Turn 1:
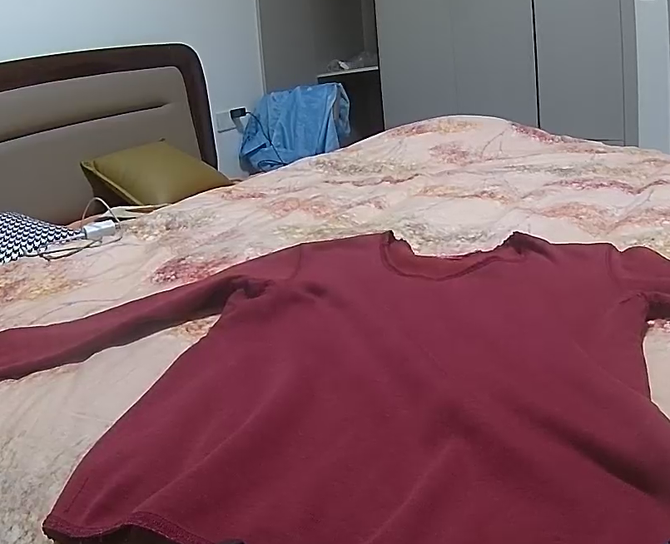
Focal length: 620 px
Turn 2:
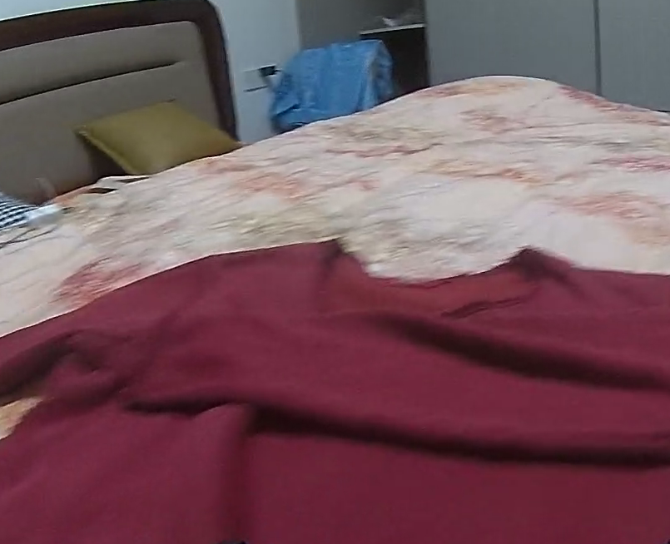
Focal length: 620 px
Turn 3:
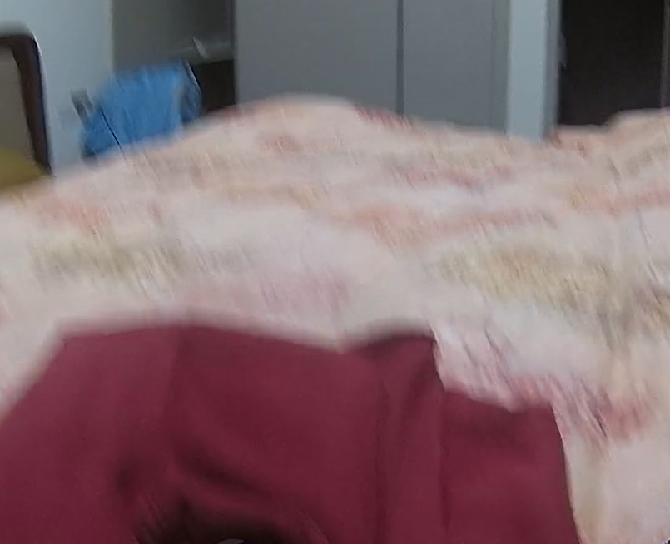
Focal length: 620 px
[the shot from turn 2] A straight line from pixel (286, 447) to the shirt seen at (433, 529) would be 0.09 metres long.
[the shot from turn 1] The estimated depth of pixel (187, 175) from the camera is 2.04 metres.
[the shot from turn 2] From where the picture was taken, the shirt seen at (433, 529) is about 0.21 metres away.
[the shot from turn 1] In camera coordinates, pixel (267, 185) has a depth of 1.50 metres.
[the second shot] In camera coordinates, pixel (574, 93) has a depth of 1.50 metres.
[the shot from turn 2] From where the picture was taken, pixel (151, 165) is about 1.68 metres away.
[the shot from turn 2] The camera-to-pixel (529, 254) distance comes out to 0.44 metres.
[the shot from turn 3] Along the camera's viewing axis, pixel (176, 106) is 2.66 metres out.
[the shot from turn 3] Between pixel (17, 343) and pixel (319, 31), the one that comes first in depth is pixel (17, 343).
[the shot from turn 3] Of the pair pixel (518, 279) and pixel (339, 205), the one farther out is pixel (339, 205).
